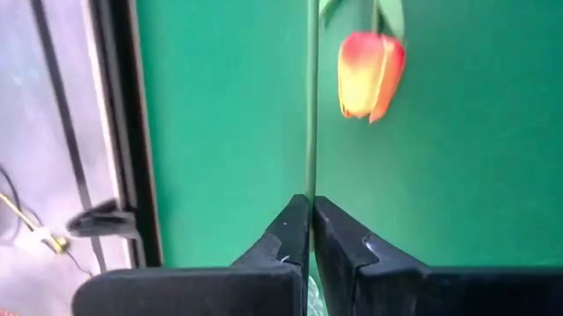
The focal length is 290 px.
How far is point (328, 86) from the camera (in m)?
0.179
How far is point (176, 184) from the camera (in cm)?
24.4
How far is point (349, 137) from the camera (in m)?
0.185
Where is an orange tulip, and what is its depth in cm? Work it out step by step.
Location: (372, 52)
Opposite edges: (358, 117), (377, 34)
Size in pixels = √((377 - 358)² + (117 - 34)²) = 85 px
Physical size ≈ 4.2 cm
Depth = focal length · physical size / size in pixels = 290 · 4.2 / 85 = 14.3 cm
